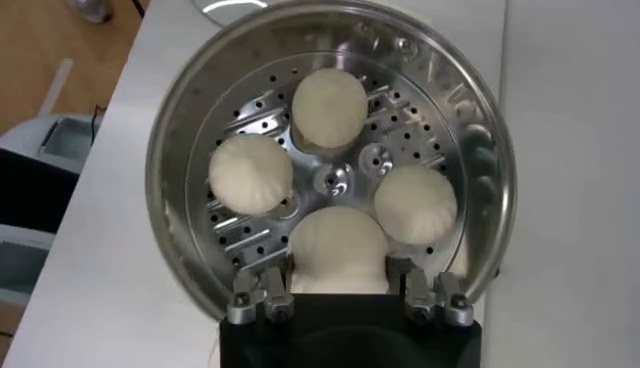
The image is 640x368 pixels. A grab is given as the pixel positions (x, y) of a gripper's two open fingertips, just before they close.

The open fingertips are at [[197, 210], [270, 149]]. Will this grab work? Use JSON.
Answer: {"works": false, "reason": "finger_hits_object"}

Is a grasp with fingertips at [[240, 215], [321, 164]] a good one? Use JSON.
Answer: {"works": false, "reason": "slips"}

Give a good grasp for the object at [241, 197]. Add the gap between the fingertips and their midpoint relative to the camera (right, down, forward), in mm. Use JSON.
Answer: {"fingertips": [[213, 205], [293, 150]], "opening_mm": 90, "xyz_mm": [-65, -10, 312]}

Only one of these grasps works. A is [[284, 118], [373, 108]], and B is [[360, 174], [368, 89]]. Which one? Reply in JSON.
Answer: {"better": "A", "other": "slips"}

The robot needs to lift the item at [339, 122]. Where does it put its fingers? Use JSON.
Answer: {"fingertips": [[284, 106], [373, 121]]}

